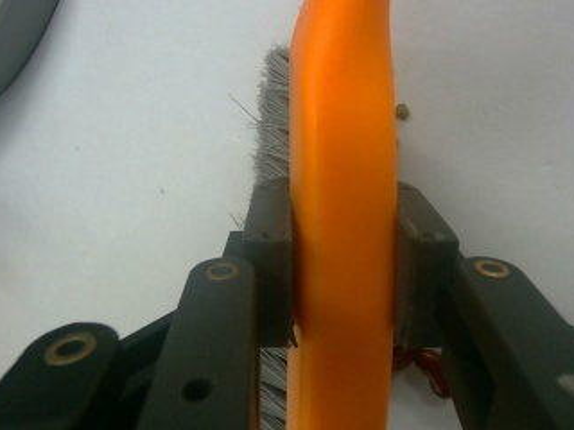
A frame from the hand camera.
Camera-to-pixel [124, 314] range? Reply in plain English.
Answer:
Somewhere near 0.182 m.
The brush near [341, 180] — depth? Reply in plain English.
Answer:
Its depth is about 0.072 m.
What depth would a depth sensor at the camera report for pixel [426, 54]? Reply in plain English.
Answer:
0.120 m.
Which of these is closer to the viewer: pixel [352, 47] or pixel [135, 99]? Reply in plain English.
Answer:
Pixel [352, 47] is closer.
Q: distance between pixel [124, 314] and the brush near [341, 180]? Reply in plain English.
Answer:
Best guess: 0.149 m.
